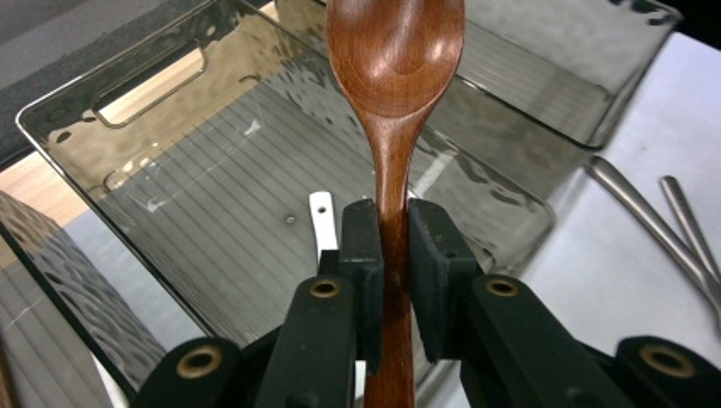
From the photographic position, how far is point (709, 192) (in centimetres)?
28.1

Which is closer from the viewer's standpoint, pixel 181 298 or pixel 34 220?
pixel 181 298

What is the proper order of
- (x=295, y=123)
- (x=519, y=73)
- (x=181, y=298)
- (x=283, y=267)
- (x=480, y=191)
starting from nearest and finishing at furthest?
1. (x=181, y=298)
2. (x=480, y=191)
3. (x=283, y=267)
4. (x=295, y=123)
5. (x=519, y=73)

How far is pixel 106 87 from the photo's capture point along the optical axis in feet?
0.761

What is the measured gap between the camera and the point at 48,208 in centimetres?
26.5

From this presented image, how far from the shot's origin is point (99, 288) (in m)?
0.214

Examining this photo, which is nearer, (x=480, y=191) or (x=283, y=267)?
(x=480, y=191)

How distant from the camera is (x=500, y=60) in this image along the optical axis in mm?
338

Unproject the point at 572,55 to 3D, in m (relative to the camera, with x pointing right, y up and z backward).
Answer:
(0.186, 0.131, -0.321)

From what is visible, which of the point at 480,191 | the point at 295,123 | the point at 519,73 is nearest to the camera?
the point at 480,191

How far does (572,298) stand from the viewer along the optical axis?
24.2cm

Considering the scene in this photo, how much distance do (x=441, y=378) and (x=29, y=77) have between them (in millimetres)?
1519

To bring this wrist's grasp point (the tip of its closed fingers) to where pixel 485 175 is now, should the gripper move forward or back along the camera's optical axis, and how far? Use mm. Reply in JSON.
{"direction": "forward", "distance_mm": 87}

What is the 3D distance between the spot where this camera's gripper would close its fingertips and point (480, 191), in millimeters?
118

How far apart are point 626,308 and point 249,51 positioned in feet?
1.090

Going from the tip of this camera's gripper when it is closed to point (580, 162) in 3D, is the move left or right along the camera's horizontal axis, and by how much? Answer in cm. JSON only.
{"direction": "right", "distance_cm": 11.9}

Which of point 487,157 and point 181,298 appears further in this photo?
point 487,157

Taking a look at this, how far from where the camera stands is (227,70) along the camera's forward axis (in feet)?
0.970

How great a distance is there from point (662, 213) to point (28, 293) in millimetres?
440

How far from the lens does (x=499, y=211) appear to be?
0.214 metres

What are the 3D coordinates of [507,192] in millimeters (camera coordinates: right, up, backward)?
(78, 6, -196)

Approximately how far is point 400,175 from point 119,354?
15.8 centimetres

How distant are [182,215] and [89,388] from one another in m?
0.114

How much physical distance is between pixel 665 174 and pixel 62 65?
61.00 inches

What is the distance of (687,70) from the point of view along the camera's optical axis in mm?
339

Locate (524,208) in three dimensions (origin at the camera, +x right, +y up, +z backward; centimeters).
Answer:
(8.7, -0.2, -19.5)

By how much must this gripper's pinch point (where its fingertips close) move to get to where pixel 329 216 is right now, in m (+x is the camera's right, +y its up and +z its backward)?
(-0.031, -0.001, -0.139)
